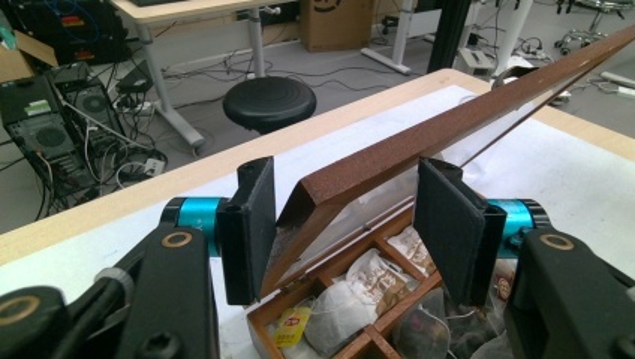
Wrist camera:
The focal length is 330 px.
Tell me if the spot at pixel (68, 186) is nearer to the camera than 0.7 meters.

no

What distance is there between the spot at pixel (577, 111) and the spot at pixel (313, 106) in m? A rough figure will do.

1.8 meters

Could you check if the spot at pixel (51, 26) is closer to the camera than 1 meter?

no

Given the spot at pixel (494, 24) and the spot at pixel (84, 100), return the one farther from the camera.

the spot at pixel (494, 24)

